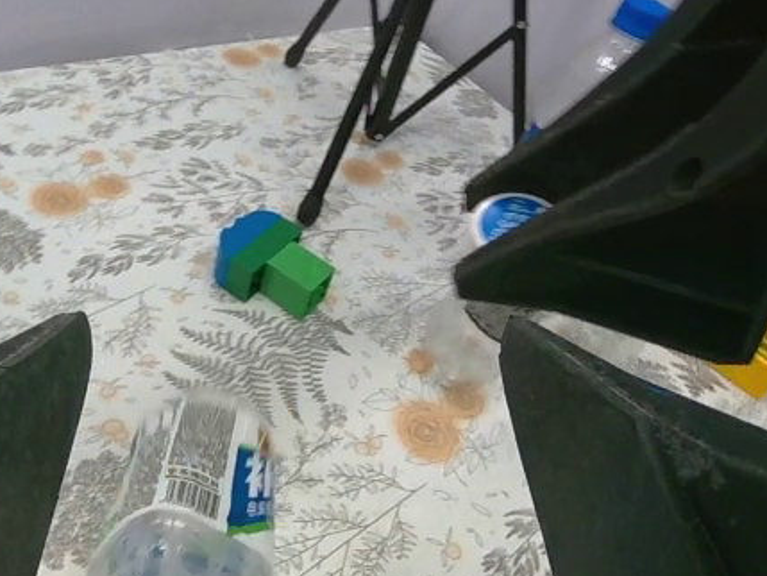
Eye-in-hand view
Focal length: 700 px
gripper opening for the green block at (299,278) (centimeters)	4
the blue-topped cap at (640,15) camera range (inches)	16
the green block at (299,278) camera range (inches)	19
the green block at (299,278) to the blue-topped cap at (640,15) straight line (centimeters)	27
